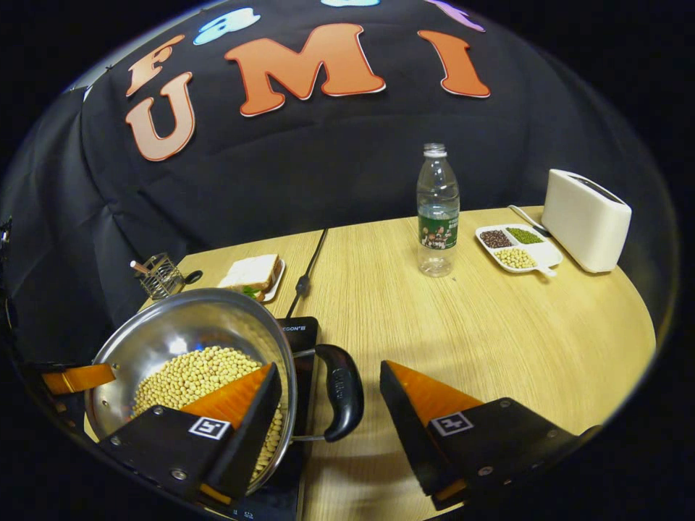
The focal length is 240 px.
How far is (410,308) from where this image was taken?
0.30m

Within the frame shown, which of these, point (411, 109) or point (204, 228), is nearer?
point (411, 109)

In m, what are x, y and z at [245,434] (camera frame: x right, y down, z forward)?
(-0.039, 0.080, 0.061)

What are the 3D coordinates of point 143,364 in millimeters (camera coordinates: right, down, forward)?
(-246, 145, 171)

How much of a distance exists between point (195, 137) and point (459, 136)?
66.0cm

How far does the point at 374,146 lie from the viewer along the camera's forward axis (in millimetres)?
483

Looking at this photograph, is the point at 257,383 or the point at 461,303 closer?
the point at 257,383

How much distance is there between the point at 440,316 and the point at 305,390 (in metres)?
0.20

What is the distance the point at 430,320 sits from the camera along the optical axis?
27.8 centimetres

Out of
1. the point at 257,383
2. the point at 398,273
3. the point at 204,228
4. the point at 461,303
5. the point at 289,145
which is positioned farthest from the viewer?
the point at 204,228

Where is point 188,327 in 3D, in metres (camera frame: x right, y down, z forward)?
(-0.183, 0.089, 0.214)

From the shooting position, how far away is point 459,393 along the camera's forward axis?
0.09 meters

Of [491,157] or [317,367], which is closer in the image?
[317,367]

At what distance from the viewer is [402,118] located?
0.44 meters

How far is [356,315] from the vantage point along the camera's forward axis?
0.31 meters

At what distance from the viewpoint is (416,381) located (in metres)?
0.11

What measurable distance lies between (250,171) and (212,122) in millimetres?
187

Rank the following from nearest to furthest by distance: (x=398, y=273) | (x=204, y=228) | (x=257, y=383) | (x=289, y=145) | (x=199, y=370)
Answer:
(x=257, y=383), (x=199, y=370), (x=398, y=273), (x=289, y=145), (x=204, y=228)

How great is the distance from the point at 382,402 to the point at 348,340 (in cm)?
10.3

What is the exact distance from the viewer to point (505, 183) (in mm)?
517

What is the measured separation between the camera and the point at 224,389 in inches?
3.61

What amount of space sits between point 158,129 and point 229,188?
12.53 inches

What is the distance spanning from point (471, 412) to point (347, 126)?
22.41 inches
